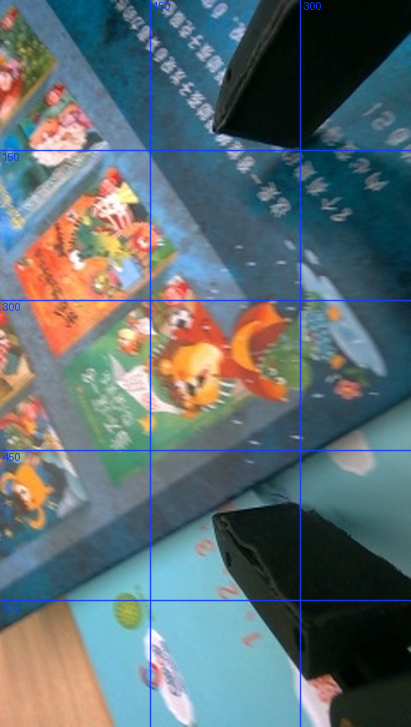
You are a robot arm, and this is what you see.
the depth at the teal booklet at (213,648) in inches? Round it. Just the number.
4
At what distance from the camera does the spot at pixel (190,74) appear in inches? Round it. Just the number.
4
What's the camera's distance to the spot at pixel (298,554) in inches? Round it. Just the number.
3
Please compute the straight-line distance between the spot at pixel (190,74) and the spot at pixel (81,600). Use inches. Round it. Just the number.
7
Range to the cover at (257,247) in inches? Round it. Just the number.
3
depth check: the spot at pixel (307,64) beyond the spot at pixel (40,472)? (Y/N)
N.
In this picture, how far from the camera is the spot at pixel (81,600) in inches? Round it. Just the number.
5
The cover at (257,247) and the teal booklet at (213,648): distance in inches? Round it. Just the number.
4
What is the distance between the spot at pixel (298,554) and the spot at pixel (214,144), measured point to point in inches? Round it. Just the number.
4
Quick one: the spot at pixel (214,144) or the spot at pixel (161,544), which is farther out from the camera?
spot at pixel (161,544)
